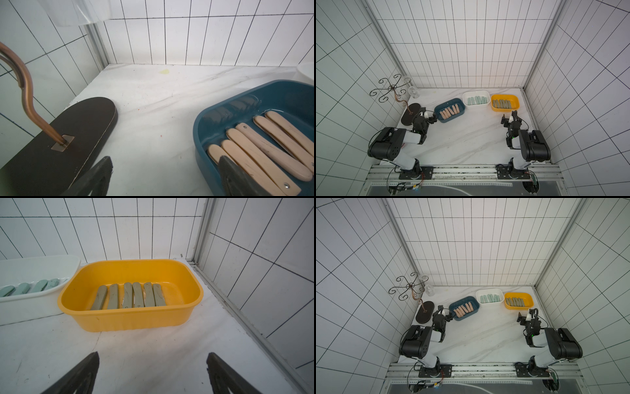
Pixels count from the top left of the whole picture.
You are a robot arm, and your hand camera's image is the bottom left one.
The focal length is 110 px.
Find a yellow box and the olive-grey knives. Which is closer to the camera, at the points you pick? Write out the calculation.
Yellow box: at (129, 318), depth ≈ 17.6 cm
Olive-grey knives: at (127, 295), depth ≈ 25.6 cm
Compare the depths: 17.6 < 25.6
Answer: yellow box
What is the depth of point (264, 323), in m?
0.262
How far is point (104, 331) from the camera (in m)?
0.199
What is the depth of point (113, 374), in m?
0.155
